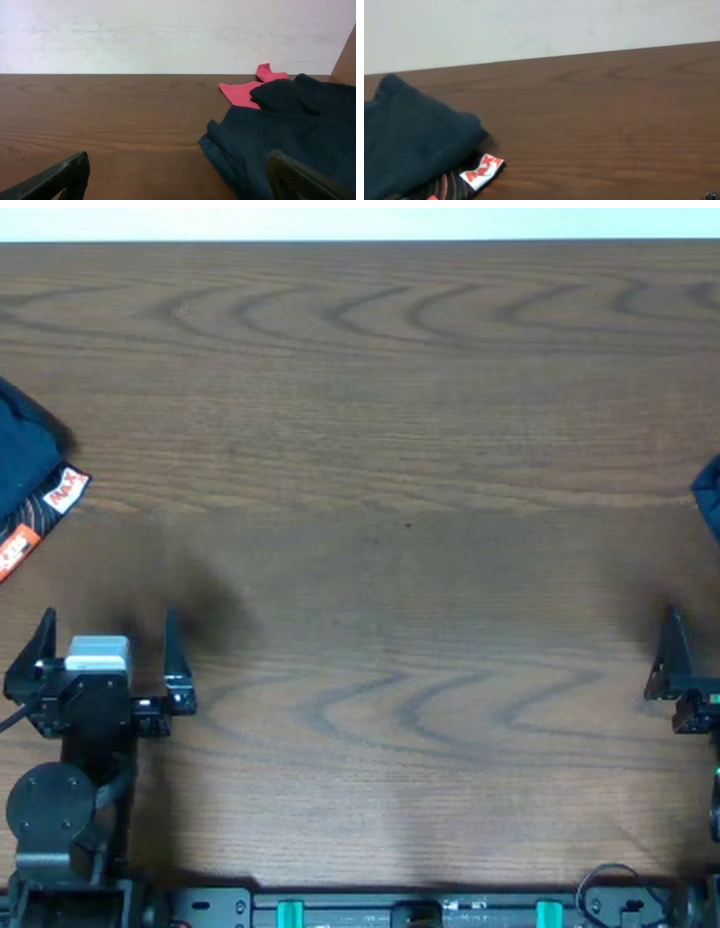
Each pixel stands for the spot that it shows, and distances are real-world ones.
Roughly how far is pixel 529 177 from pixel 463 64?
38.3 cm

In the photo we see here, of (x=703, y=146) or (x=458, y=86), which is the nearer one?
(x=703, y=146)

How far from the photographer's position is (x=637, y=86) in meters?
0.471

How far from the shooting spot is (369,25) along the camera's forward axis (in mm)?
631

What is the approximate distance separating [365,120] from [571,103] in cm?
28.5

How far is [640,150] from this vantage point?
349mm

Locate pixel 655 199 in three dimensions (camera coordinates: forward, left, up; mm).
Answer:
(289, -110, -97)

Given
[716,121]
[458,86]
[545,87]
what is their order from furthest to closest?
[458,86]
[545,87]
[716,121]

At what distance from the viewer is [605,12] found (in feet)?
1.844

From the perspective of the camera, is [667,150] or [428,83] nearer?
[667,150]

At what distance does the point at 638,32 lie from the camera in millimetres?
575

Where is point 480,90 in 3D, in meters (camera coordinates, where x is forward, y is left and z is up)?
(0.544, 0.108, 0.017)

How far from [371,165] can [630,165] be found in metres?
0.277

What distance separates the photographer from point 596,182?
0.318 m

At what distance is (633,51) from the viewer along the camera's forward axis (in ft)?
1.928

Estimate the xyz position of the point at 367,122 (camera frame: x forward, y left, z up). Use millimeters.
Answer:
(409, 229, -29)

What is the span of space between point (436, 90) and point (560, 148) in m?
0.303

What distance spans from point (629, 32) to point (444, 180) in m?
0.430

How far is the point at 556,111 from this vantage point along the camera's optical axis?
1.467 ft

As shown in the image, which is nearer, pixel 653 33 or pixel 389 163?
pixel 389 163

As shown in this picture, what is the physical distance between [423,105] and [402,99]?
0.177ft

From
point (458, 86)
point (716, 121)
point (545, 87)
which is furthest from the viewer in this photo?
point (458, 86)

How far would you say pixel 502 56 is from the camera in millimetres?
633
